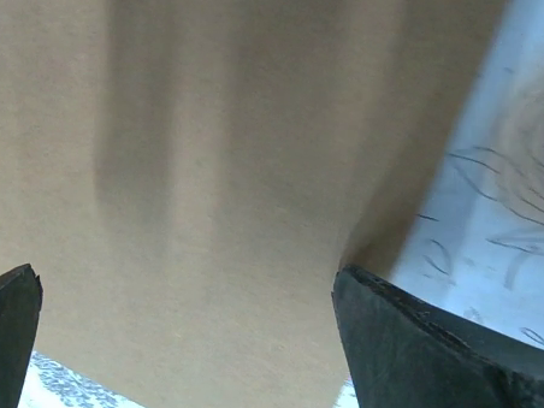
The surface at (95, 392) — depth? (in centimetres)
23.2 centimetres
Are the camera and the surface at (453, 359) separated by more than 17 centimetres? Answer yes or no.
no
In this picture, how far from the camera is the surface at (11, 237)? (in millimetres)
200 millimetres
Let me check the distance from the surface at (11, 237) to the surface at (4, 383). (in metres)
0.104 metres
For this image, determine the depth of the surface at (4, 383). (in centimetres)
11.1 centimetres
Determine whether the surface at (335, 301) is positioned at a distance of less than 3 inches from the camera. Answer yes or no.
no
